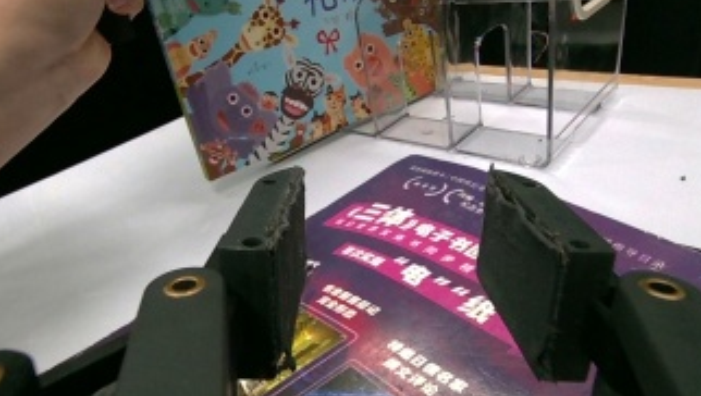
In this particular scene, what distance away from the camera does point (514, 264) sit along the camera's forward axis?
0.291 ft

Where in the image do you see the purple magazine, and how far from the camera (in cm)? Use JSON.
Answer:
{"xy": [462, 299], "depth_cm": 18.5}

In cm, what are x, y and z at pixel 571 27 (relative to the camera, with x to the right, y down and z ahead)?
(14.9, -11.6, 31.5)

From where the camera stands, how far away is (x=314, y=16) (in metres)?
0.40

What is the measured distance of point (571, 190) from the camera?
0.31 m

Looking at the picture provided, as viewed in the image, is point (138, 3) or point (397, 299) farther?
point (138, 3)

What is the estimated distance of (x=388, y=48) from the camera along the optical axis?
414 millimetres

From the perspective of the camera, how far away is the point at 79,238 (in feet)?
1.27

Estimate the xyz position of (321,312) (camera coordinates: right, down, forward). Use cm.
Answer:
(-1.2, 4.7, 19.5)

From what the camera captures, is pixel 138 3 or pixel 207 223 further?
pixel 207 223

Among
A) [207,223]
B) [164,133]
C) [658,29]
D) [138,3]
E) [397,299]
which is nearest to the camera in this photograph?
[397,299]

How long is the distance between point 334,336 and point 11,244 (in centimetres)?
35.8

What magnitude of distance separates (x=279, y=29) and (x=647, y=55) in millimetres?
1647

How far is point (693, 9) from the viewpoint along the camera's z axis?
53.47 inches

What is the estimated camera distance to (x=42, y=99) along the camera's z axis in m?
0.28

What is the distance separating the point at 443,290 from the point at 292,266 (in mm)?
114

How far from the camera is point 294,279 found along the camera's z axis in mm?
92

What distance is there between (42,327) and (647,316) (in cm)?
33.8
